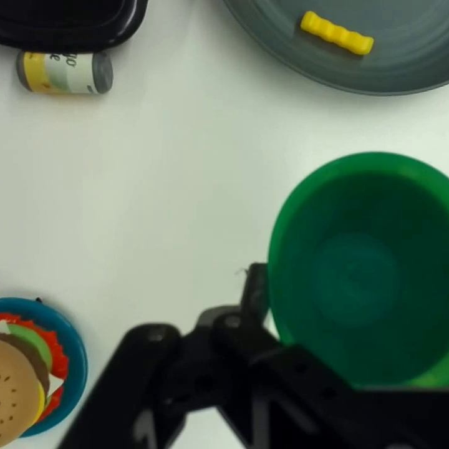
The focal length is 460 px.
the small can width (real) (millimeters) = 26
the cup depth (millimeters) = 186
